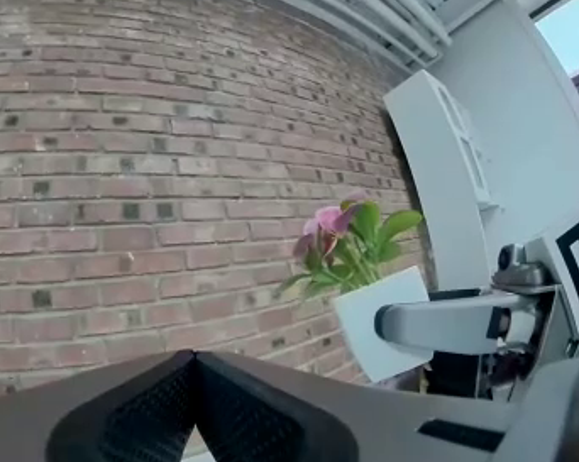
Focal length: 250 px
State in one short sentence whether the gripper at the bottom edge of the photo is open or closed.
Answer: The gripper looks closed, with its dark fingertips together or nearly so.
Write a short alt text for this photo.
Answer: A robot arm holds a white pot of pink flowers in front of a brick wall.
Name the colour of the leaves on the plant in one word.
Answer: Green
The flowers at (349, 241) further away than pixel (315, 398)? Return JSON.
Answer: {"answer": true}
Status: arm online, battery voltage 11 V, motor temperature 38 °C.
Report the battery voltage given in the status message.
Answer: 11 V
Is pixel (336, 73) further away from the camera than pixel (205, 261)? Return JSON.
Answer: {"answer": true}
